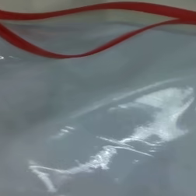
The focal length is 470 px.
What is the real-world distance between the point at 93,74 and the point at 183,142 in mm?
98

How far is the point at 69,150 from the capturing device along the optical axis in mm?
394

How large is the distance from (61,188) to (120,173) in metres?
0.052

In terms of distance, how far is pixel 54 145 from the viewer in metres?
0.399

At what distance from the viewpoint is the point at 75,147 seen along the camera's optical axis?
1.289 ft

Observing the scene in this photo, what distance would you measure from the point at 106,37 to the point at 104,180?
0.120m

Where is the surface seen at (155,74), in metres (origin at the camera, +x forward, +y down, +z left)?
(0.384, -0.019, -0.047)

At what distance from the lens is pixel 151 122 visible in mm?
374

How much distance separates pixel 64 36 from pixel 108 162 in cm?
11.8

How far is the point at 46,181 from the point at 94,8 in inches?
6.03

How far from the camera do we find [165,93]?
37.6 centimetres

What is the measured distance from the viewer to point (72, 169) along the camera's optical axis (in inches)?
15.29

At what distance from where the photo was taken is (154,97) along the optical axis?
379 mm

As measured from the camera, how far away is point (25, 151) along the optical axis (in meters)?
0.409

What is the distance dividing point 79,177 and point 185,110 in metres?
0.101

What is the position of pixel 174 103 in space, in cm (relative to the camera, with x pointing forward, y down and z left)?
(37.1, 0.5, -6.1)

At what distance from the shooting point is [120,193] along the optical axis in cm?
36.9

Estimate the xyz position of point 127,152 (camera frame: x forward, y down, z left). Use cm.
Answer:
(37.5, 4.4, -2.4)
